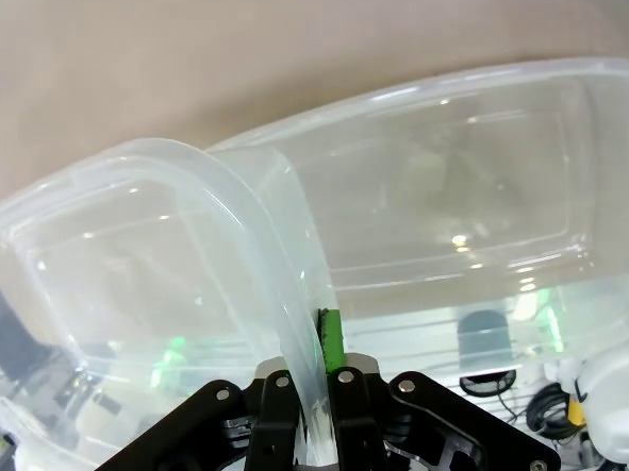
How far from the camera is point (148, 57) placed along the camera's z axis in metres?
0.303

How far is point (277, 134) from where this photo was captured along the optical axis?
0.316m

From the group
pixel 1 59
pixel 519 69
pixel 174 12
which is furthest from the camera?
pixel 1 59

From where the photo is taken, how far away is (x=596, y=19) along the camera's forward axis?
20.3 centimetres

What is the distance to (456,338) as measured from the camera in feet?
1.219

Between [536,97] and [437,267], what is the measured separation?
0.572 ft

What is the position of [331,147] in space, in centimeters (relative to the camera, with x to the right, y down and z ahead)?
(1.4, -7.2, 31.1)

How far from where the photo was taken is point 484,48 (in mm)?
243

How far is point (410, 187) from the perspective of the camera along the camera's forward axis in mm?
312

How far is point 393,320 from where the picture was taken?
1.258ft

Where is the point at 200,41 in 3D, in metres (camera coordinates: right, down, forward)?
(-0.095, -0.164, 0.288)

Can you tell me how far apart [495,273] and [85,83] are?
1.465 ft

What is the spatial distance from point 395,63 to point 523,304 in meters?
0.255

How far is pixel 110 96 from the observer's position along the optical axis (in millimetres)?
330

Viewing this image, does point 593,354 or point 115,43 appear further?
point 593,354

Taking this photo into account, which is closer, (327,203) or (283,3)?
(283,3)

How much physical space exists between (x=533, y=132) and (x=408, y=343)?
0.800 ft

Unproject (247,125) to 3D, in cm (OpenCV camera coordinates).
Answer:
(-5.7, -9.4, 31.8)

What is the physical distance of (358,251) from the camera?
0.354m

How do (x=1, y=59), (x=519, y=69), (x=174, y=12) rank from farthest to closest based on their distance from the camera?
(x=1, y=59)
(x=174, y=12)
(x=519, y=69)

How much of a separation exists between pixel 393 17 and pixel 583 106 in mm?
164

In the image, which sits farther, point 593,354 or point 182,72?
point 593,354

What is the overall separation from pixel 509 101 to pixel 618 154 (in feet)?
0.369
